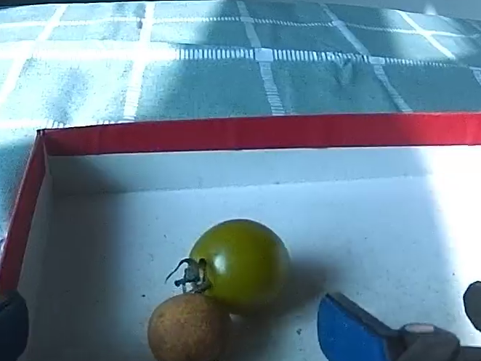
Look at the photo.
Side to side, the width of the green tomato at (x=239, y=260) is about 1.3in.
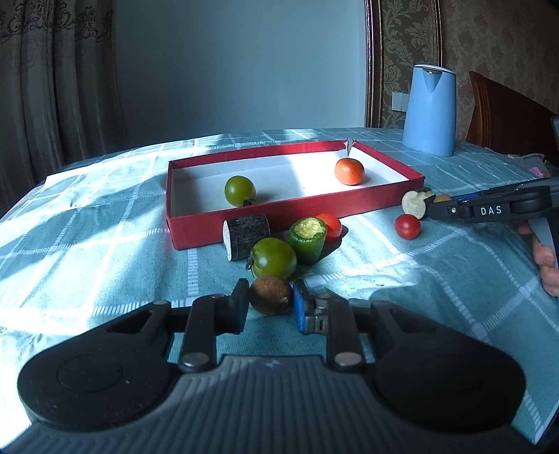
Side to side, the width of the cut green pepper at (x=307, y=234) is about 1.2in.
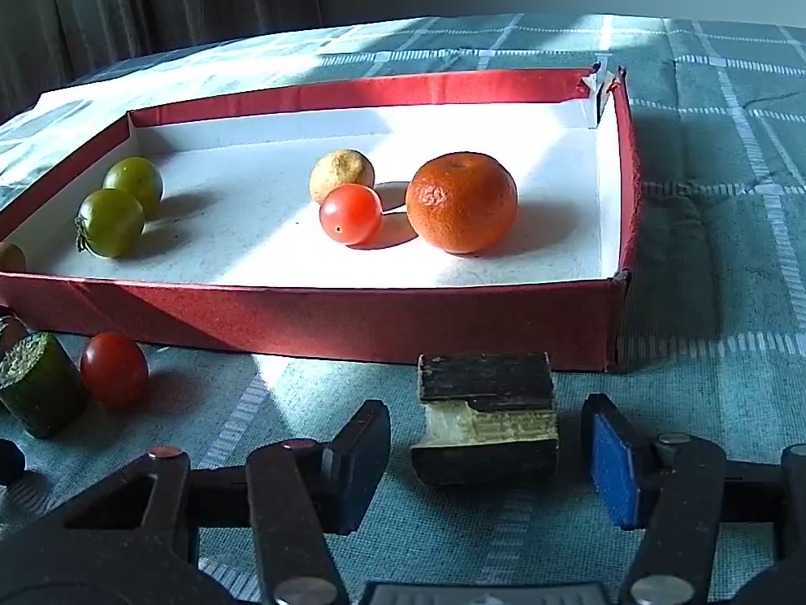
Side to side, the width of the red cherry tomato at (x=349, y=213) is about 1.0in.
